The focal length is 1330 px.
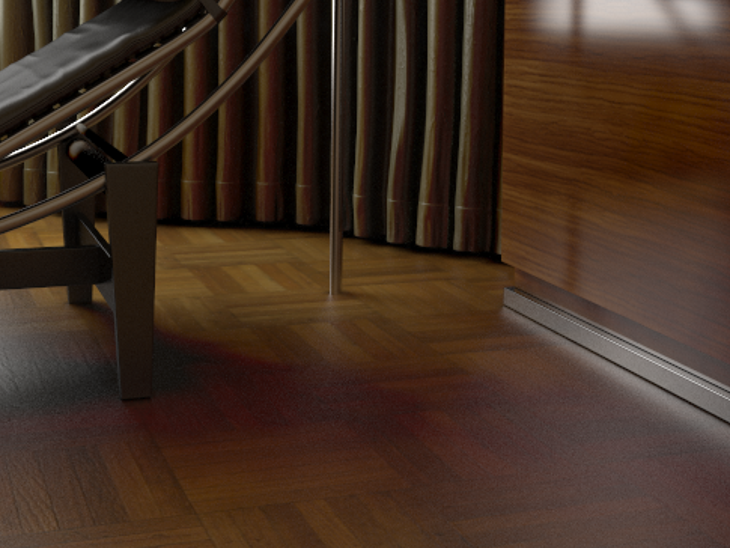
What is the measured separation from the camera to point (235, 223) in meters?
3.38

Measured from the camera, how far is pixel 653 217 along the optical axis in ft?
6.58

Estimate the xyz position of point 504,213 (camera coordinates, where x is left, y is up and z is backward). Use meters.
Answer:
(-0.26, 0.11, -2.50)

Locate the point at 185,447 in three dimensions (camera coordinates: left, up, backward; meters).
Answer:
(0.23, -0.22, -1.77)

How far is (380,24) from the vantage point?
3040mm

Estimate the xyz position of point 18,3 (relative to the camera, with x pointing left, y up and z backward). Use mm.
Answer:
(920, 710, -3462)

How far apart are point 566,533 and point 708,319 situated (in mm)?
505

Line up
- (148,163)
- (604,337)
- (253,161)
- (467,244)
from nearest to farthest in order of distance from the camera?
1. (148,163)
2. (604,337)
3. (467,244)
4. (253,161)

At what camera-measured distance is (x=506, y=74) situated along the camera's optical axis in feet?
8.01

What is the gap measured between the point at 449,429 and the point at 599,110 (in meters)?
0.60

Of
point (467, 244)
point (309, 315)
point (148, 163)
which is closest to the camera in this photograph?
point (148, 163)

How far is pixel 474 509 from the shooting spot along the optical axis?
5.20 feet

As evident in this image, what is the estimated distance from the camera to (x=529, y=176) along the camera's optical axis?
7.84 feet

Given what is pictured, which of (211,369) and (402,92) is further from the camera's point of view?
(402,92)

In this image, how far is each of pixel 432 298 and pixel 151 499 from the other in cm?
109

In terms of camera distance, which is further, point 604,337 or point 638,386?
point 604,337

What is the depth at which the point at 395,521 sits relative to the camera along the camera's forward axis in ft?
5.08

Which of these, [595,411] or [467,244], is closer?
[595,411]

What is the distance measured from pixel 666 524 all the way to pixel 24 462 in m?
0.77

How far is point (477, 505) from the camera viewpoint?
1598 mm

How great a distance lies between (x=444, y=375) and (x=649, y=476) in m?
0.47

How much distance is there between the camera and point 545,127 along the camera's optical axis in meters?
2.31

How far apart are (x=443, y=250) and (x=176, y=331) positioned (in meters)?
0.90
